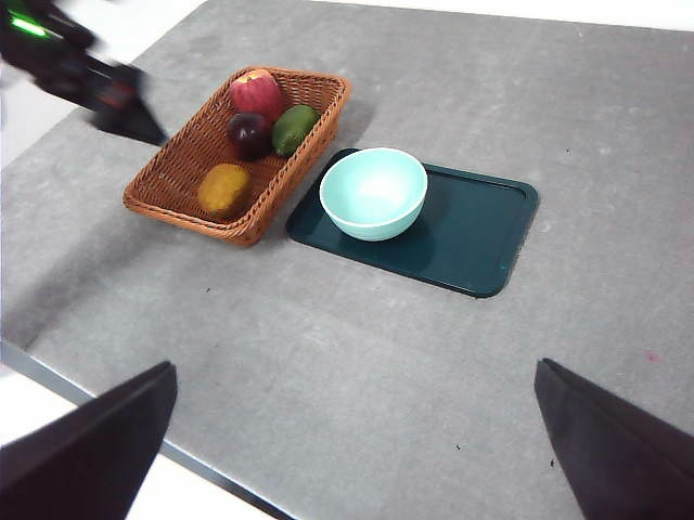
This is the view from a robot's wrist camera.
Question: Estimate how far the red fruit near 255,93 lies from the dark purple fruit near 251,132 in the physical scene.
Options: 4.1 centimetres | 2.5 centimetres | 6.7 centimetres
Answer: 6.7 centimetres

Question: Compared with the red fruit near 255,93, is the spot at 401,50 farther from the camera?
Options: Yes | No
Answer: Yes

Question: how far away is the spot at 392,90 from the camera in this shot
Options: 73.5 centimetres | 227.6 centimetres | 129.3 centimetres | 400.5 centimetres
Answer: 73.5 centimetres

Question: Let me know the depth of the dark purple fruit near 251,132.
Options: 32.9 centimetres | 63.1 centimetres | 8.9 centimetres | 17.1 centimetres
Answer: 63.1 centimetres

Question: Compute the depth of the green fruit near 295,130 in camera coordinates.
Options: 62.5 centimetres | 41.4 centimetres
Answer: 62.5 centimetres

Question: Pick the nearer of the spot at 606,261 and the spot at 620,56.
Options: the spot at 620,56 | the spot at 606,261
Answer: the spot at 606,261

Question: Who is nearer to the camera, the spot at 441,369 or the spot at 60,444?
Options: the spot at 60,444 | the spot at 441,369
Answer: the spot at 60,444

